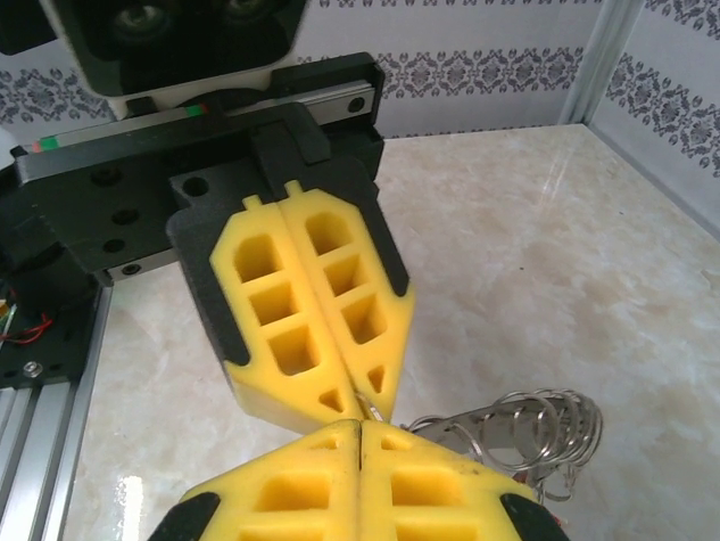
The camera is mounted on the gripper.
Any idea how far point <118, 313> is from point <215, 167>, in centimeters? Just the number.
38.1
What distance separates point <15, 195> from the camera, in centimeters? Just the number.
33.2
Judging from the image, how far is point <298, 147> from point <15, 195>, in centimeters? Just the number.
32.5
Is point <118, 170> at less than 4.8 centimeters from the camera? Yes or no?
no
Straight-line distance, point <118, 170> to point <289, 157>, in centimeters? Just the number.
4.1
